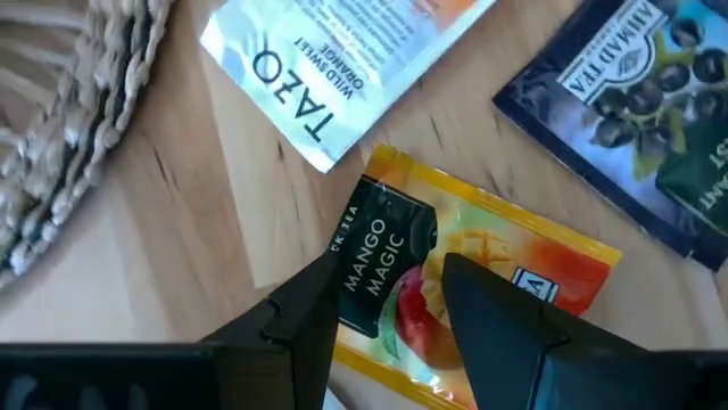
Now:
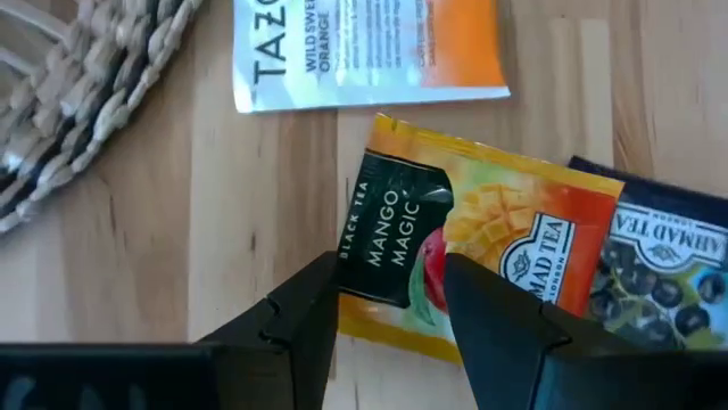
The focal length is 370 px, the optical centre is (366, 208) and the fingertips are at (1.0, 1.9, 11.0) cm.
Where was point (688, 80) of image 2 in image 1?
out of view
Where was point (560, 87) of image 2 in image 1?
out of view
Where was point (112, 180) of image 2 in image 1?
[150, 133]
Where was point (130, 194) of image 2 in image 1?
[168, 140]
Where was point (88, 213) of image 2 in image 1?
[139, 167]
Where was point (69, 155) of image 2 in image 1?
[112, 118]
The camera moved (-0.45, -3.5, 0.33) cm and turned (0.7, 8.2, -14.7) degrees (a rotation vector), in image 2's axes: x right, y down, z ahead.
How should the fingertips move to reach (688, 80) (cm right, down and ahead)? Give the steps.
Match in image 1: out of view, so can't triangulate
Depth by eye ~ 11.8 cm
Right of the camera ~ 10.4 cm
Down from the camera ~ -4.2 cm
From the fingertips = (right, down, depth) - fingertips = (10.4, -4.2, 11.8) - (1.0, 1.9, 11.0) = (9.4, -6.1, 0.8) cm
Between the fingers? no
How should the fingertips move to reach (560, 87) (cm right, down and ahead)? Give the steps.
Match in image 1: out of view, so can't triangulate
Depth by eye ~ 11.6 cm
Right of the camera = (x - centre x) * depth / focal length = (560 - 366) * 11.6 / 370 = 6.1 cm
Down from the camera = (y - centre y) * depth / focal length = (87 - 208) * 11.6 / 370 = -3.8 cm
From the fingertips = (right, down, depth) - fingertips = (6.1, -3.8, 11.6) - (1.0, 1.9, 11.0) = (5.1, -5.7, 0.6) cm
Between the fingers? no
